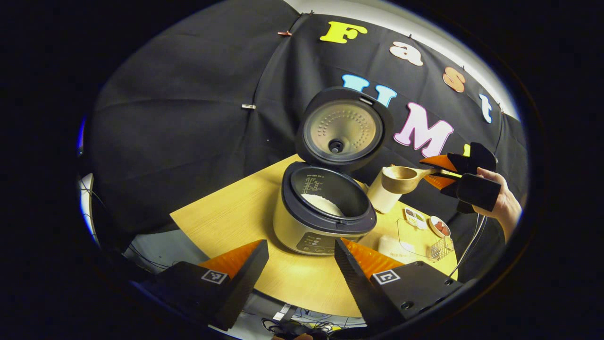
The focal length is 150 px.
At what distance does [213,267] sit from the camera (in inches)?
2.91

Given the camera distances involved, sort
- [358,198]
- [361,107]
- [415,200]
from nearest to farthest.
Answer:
[361,107], [358,198], [415,200]

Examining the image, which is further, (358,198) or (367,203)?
(358,198)

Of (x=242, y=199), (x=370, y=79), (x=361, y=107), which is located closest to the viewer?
(x=361, y=107)

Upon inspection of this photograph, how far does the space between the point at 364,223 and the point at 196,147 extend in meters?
0.803

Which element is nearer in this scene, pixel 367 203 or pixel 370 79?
pixel 367 203

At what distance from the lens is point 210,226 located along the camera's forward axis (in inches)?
11.36

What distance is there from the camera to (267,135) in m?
0.929

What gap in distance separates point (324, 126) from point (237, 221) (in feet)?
1.147

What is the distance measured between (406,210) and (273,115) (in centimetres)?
98.9

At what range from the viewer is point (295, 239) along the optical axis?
0.837 feet

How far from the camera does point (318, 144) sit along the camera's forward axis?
39.3cm

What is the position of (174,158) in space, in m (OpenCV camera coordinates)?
(-0.610, -0.071, 0.522)

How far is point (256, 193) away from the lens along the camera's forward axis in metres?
0.461

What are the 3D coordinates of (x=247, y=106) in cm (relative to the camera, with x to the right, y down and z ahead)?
(-34.1, -45.4, 80.1)

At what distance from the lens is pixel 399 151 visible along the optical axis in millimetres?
719

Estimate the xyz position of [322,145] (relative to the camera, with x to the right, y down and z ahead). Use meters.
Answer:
(0.053, -0.080, 0.396)

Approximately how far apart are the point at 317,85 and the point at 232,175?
2.852ft

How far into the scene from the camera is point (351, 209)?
0.382 m

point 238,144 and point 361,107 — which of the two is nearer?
point 361,107

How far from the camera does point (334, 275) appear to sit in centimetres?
26.9

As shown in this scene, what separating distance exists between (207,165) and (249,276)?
2.778 feet

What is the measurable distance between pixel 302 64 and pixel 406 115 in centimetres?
72.0
